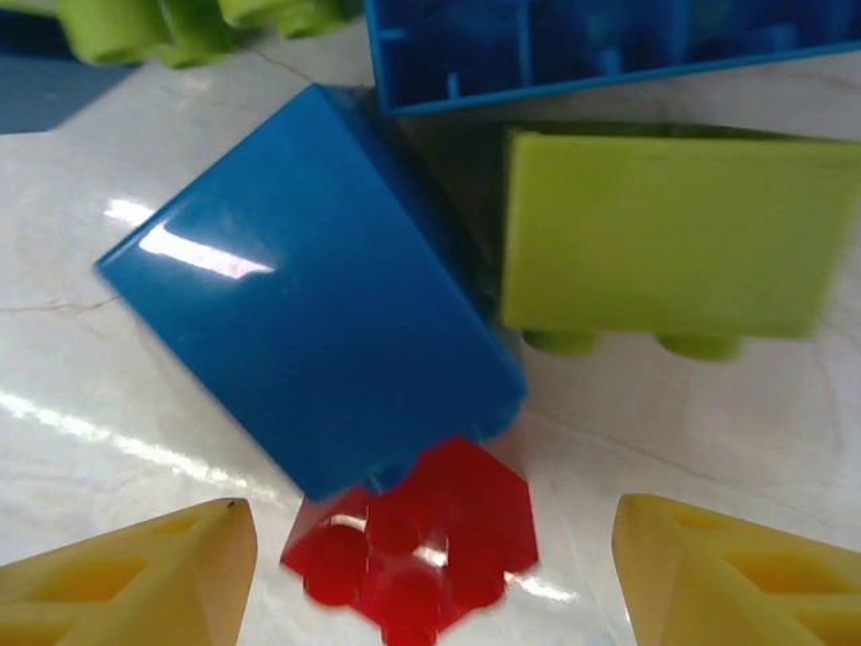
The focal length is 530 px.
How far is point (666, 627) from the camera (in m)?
0.07
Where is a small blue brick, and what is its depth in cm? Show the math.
Pixel: (310, 276)
Edges: (216, 163), (445, 438)
Size in the image = √((445 − 216)² + (438 − 163)²) = 358 px
True size ≈ 3.8 cm
Depth = focal length × true size / size in the image = 530 × 3.8 / 358 = 5.6 cm
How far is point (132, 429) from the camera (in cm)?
10.3
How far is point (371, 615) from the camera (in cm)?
9.0
